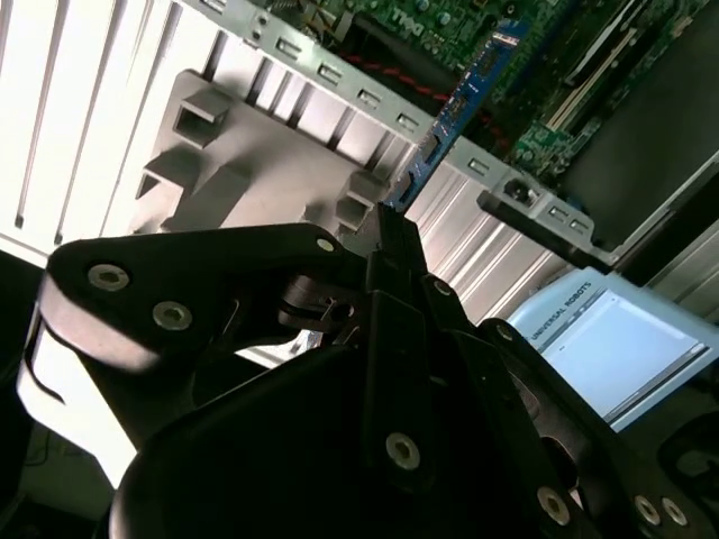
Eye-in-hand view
point (146, 336) camera depth = 6.9 cm
point (539, 81) z-depth = 31.4 cm
point (446, 384) or point (489, 115) in front = point (446, 384)
which nearer point (166, 74) or point (32, 224) = point (166, 74)
camera depth of point (258, 284) = 10.2 cm
